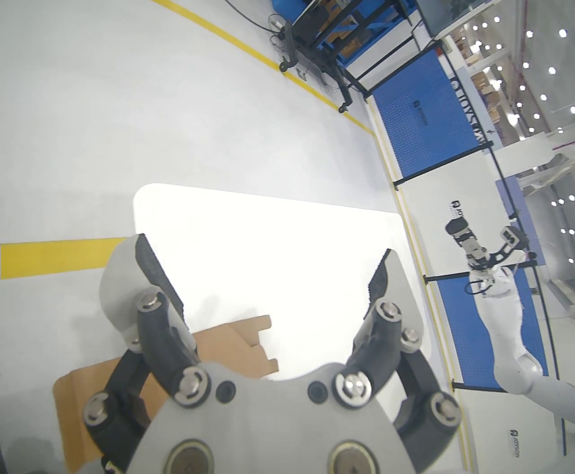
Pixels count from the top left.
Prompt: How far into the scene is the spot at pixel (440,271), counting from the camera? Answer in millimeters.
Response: 2853mm

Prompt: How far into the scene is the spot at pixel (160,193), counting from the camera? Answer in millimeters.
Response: 262mm

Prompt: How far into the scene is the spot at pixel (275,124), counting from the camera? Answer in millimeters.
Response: 1555mm

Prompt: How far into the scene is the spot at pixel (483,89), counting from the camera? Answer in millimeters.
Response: 2871mm

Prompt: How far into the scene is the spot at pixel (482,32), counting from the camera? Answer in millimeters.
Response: 2794mm

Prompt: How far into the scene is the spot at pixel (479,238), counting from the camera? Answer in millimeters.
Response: 2507mm

